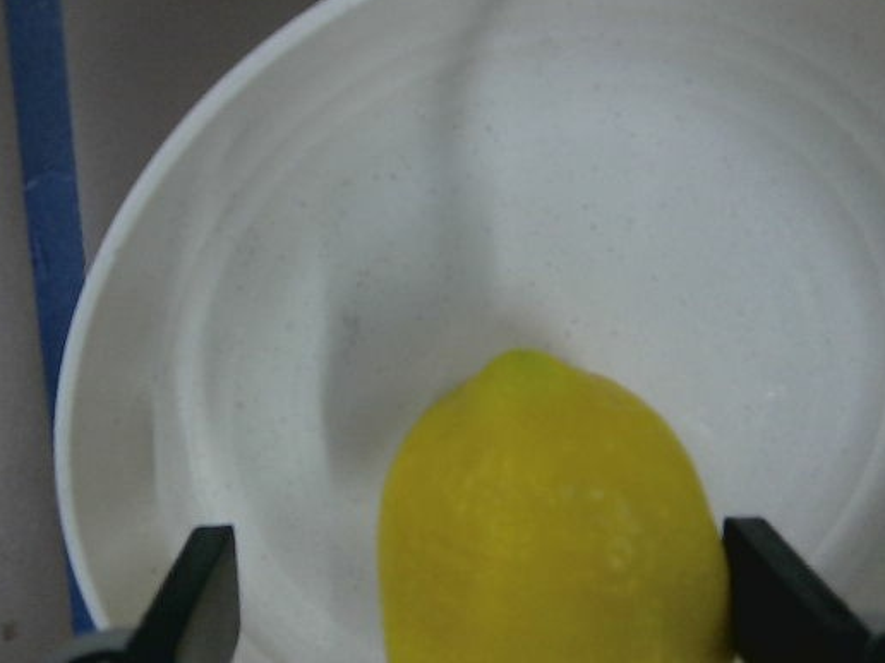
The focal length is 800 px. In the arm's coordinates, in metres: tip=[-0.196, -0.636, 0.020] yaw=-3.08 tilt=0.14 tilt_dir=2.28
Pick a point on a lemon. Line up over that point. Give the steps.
Lemon: pixel (549, 526)
Going straight down, the gripper lands at: (462, 499)
Gap right in the image ≈ 0.007 m
Gap up in the image ≈ 0.022 m (measured parallel to the ground, though from here the point appears below the landing spot)
Image right, in the arm's axes = (cos(yaw), sin(yaw)) = (cos(-3.08), sin(-3.08)) = (-0.998, -0.062)
Image up, in the arm's axes = (-sin(yaw), cos(yaw)) = (0.062, -0.998)
Move = gap right * image right + gap up * image up = 0.007 * (-0.998, -0.062) + 0.022 * (0.062, -0.998) = (-0.006, -0.022) m
New position = tip + move = (-0.196, -0.636) + (-0.006, -0.022) = (-0.202, -0.658) m
Length of the move = sqrt((-0.006)^2 + (-0.022)^2) = 0.023 m
Lined up before the move (within 0.02 m)? 0.023 >= 0.02, so no
